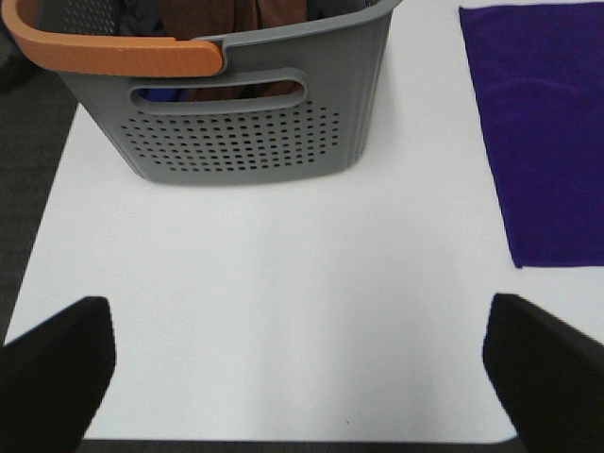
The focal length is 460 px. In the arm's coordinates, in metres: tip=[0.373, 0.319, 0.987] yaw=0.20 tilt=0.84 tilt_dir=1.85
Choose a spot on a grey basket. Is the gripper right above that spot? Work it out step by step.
Grey basket: pixel (237, 132)
Going straight down, the gripper lands at: (319, 408)
Error right in the picture: about -0.063 m
Error up in the picture: about 0.202 m
Picture right, in the arm's axes = (cos(yaw), sin(yaw)) = (cos(0.20), sin(0.20)) = (0.980, 0.199)
Picture up, in the arm's axes = (-sin(yaw), cos(yaw)) = (-0.199, 0.980)
Move = error right * picture right + error up * picture up = -0.063 * (0.980, 0.199) + 0.202 * (-0.199, 0.980) = (-0.102, 0.185) m
New position = tip + move = (0.373, 0.319) + (-0.102, 0.185) = (0.271, 0.504) m
Length of the move = sqrt((-0.102)^2 + 0.185^2) = 0.211 m
Lined up (within 0.02 m)? 0.211 >= 0.02, so no
